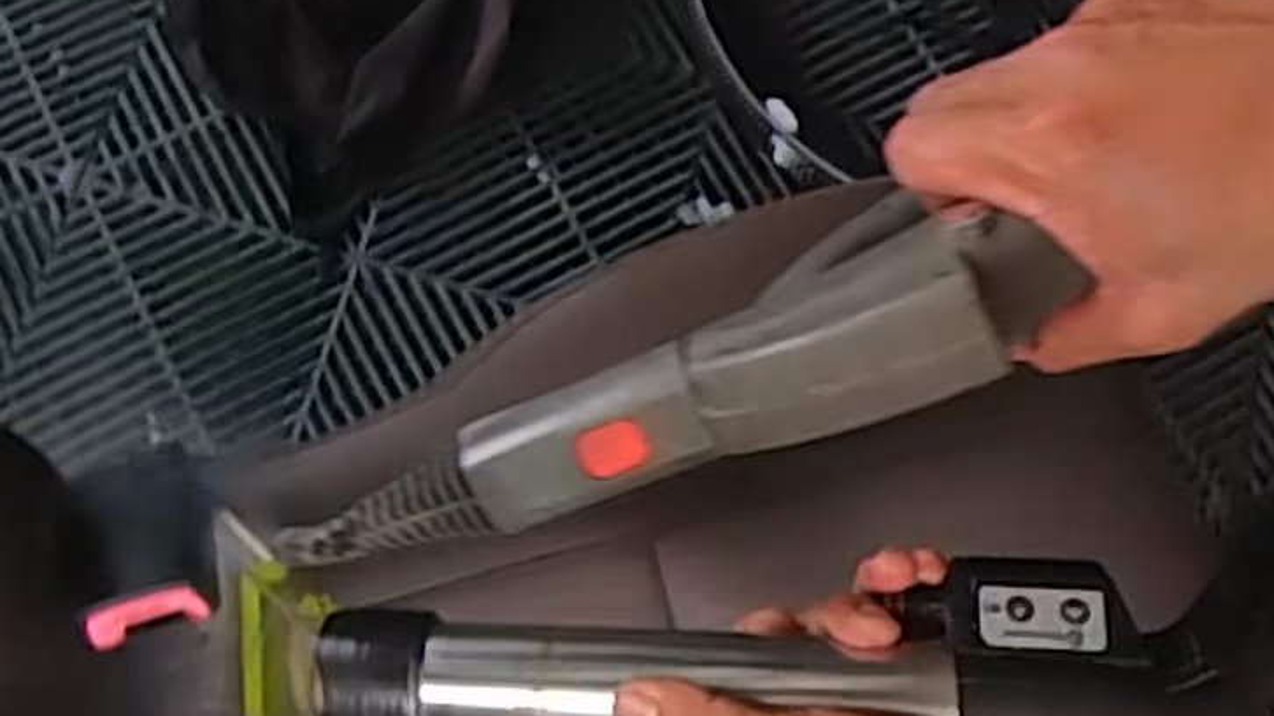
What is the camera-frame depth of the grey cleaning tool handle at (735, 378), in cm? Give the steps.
Edges: (303, 562), (1012, 212)
True span across the line of sight ≈ 23.0 cm
Apparent span = sqrt((1012 - 303)^2 + (562 - 212)^2) = 791 px
Focal length ≈ 1290 px
Distance from the camera = focal length * true span / apparent span = 1290 * 23.0 / 791 = 37.5 cm
